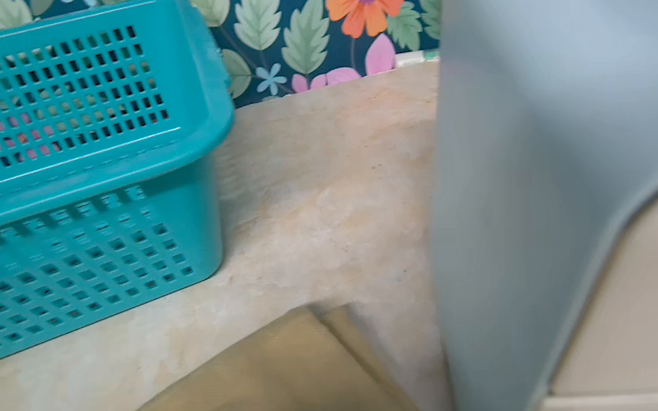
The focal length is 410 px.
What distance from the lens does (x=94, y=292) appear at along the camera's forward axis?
0.736ft

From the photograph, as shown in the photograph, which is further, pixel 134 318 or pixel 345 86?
pixel 345 86

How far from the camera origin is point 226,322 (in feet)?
0.77

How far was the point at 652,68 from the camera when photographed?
0.224ft

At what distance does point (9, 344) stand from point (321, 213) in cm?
20.3

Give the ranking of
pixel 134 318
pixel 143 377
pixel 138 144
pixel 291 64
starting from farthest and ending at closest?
pixel 291 64
pixel 138 144
pixel 134 318
pixel 143 377

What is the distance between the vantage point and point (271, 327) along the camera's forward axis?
20.5 cm

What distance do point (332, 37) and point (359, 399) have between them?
35.7 cm

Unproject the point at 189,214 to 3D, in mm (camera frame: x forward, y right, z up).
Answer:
(217, -74, -5)

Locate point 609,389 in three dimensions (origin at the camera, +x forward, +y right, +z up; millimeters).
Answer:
(82, 59, -36)

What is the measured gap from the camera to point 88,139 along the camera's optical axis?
14.38 inches

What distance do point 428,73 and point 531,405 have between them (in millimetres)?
419

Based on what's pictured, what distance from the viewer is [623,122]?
64 mm

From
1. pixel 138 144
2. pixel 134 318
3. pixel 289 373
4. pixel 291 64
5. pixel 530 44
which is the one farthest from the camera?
pixel 291 64

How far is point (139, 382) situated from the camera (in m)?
0.21

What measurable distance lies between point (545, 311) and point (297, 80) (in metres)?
0.41

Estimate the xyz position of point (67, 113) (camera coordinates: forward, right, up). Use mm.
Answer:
(349, -223, 72)

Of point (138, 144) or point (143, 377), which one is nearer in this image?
point (143, 377)

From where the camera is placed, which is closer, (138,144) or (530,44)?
(530,44)

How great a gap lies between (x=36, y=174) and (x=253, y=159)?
0.639 ft

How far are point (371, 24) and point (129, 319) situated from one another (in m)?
0.35

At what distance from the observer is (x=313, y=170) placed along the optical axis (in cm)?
34.3

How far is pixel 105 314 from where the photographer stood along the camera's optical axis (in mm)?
240
